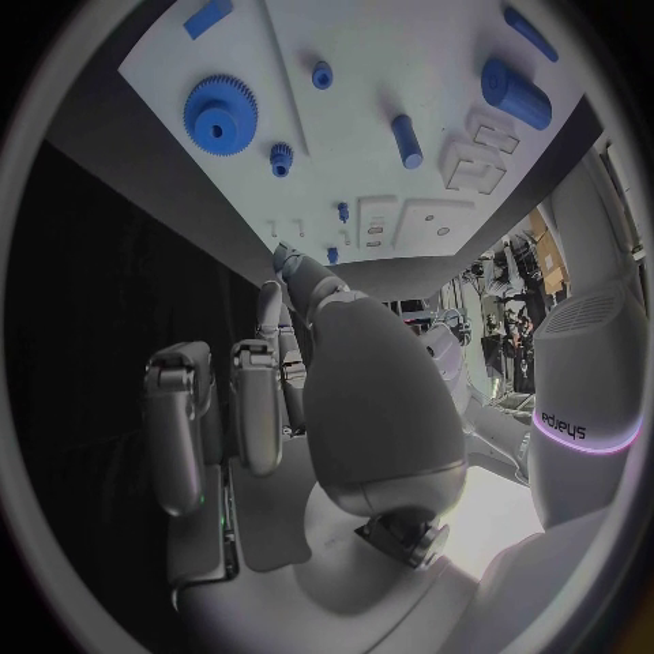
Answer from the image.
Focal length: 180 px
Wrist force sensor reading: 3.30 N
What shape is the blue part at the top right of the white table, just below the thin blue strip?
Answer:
It is a thick cylinder.
Next: the tiny blue gear at 282,160 or pixel 401,180, which is closer to the camera?
Answer:
tiny blue gear at 282,160
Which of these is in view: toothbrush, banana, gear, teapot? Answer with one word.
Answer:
Gear
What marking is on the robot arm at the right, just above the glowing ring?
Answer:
It has dark lettering that reads "sharpa", shown upside down.
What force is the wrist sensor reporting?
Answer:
The wrist force sensor is reporting 3.30 N.
